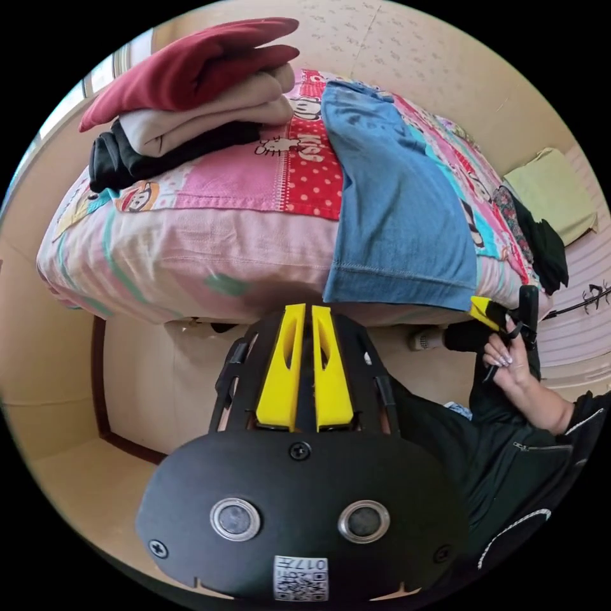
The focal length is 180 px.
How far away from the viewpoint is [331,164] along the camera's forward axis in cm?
23.2

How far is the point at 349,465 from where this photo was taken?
42 millimetres

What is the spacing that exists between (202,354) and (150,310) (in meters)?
0.61

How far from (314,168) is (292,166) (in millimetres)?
34

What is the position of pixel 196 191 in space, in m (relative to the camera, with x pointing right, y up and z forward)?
(-0.147, 0.161, 0.181)

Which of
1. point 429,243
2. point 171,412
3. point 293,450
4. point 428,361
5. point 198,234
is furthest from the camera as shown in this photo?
point 428,361

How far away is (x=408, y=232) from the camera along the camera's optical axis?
0.23m

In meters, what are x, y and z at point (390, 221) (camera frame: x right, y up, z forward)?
(0.121, 0.131, 0.226)

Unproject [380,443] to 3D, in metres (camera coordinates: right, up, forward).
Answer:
(0.024, -0.043, 0.047)

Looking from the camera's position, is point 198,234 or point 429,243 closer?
point 198,234

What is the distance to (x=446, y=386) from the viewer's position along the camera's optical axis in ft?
3.31

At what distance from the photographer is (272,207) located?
200 mm

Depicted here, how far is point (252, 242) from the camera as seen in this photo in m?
0.21

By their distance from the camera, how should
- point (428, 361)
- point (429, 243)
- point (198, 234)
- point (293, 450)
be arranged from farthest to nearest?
point (428, 361)
point (429, 243)
point (198, 234)
point (293, 450)

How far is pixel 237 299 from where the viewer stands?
311mm

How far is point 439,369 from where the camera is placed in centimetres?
102.8

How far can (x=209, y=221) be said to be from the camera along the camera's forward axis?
0.19m

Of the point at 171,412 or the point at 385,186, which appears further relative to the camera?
the point at 171,412

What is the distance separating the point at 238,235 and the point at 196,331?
0.88 meters

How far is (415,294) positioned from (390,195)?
0.17m

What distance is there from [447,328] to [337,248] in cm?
93.1

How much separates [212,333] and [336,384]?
97.4cm

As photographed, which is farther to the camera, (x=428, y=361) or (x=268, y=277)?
(x=428, y=361)
